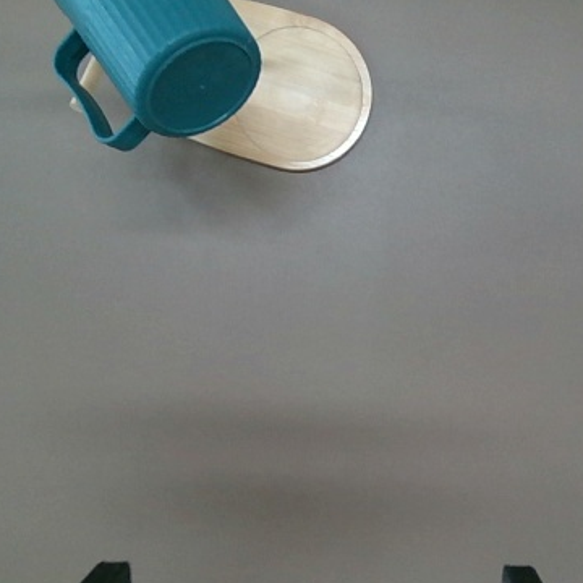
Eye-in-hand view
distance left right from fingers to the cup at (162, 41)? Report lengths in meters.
Just about 0.095 meters left.
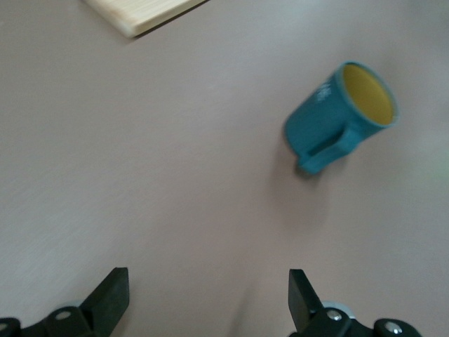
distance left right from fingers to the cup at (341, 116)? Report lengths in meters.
Just about 0.121 meters right.
